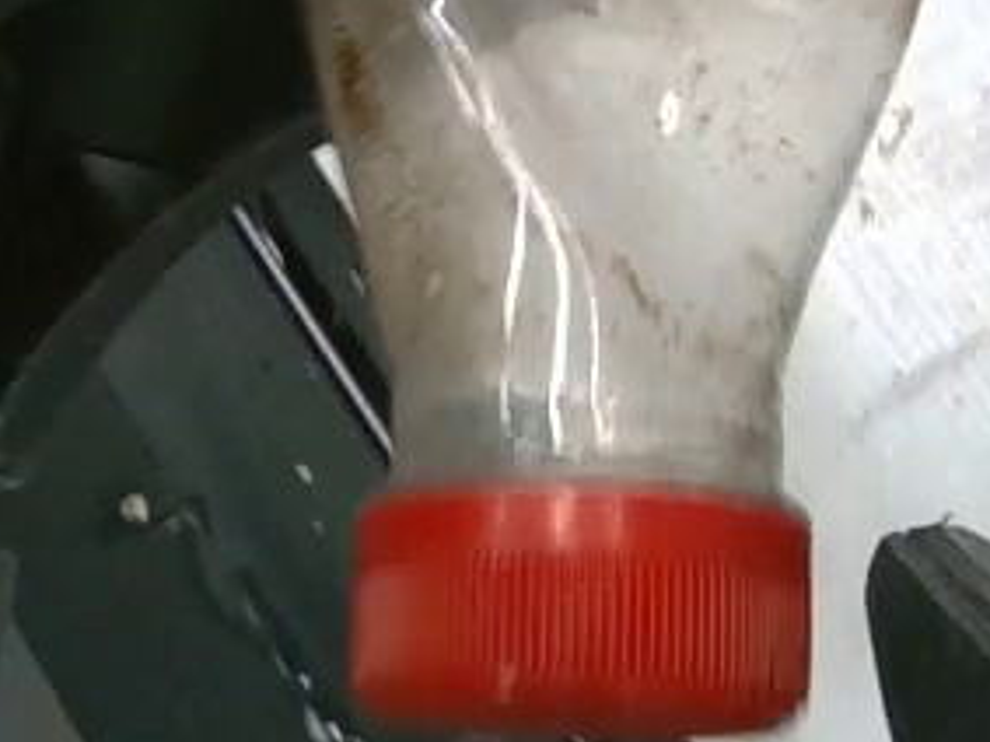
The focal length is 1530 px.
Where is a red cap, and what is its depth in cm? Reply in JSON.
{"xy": [568, 607], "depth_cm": 12.0}
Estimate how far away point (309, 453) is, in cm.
47.2
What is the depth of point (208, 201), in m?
0.18
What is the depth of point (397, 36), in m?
0.14
